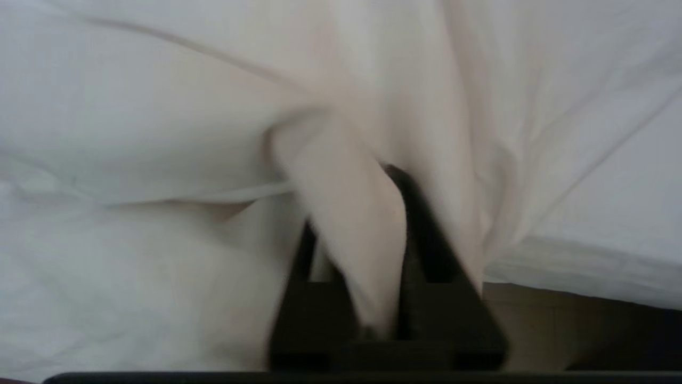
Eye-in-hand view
sensor-to-spot at pixel (562, 241) distance: 10.5 inches
camera depth of the spot at pixel (582, 237): 10.4 inches
the spot at pixel (562, 241) distance from the spot at pixel (627, 218): 2.2 inches
measured depth of the spot at pixel (627, 218): 10.4 inches
the spot at pixel (662, 222) distance from the spot at pixel (598, 244): 2.3 inches
camera range to the spot at pixel (662, 222): 10.6 inches
the spot at pixel (545, 233) camera range: 10.3 inches
Euclidean distance the spot at pixel (594, 210) to the spot at pixel (545, 233): 1.7 inches
